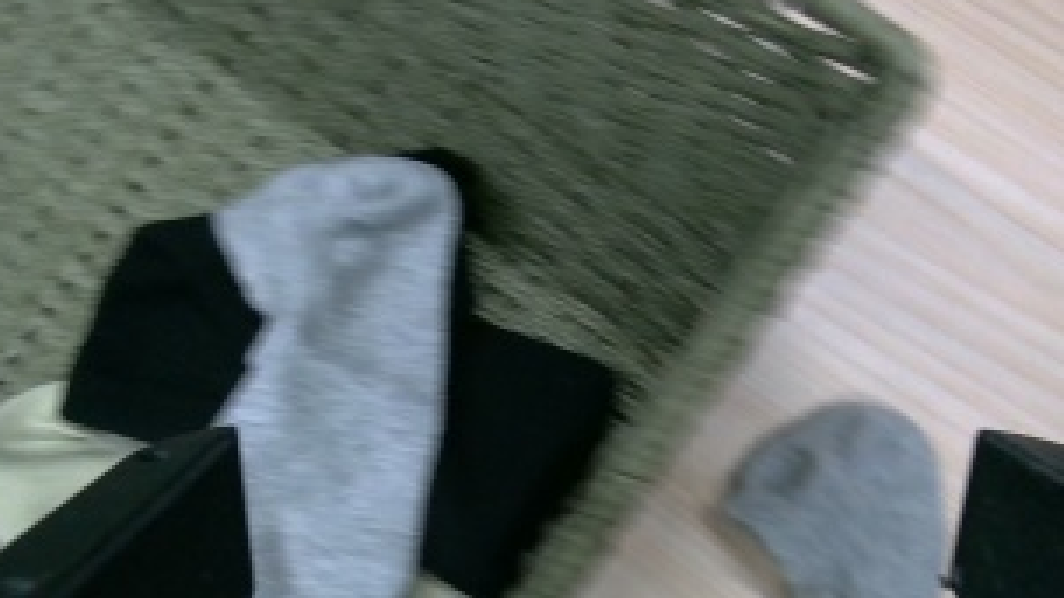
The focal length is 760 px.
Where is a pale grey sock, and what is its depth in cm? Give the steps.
Pixel: (341, 239)
Edges: (218, 416), (442, 416)
Size in the image = 442 − 218 = 224 px
Physical size ≈ 6.0 cm
Distance from the camera = focal length × physical size ÷ size in the image = 760 × 6.0 ÷ 224 = 20.4 cm
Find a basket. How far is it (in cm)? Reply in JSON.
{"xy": [22, 120], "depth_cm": 25.9}
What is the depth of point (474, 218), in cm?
24.6
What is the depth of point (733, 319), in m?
0.125
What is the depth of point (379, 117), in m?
0.251
